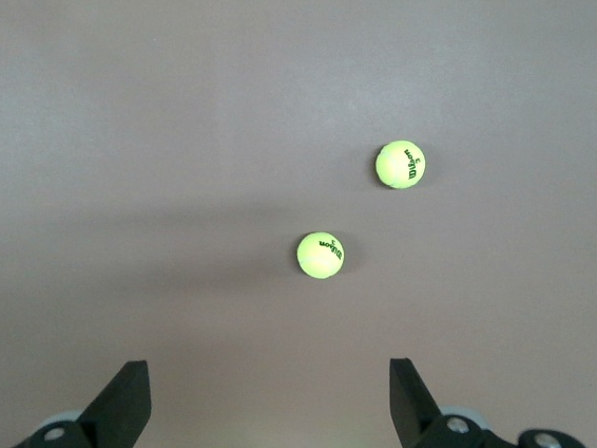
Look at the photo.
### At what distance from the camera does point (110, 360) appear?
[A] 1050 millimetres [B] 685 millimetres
[B] 685 millimetres

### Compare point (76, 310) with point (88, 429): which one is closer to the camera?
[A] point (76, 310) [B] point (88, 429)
[B] point (88, 429)

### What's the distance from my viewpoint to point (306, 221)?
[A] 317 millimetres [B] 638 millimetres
[B] 638 millimetres

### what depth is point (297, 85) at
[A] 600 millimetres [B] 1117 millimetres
[A] 600 millimetres

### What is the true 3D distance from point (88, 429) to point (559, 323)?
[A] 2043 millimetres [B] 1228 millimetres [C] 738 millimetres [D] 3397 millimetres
[C] 738 millimetres

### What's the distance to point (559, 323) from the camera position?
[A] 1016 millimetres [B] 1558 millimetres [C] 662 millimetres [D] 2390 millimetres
[C] 662 millimetres

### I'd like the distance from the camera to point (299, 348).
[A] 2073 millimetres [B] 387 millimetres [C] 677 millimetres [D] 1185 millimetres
[C] 677 millimetres

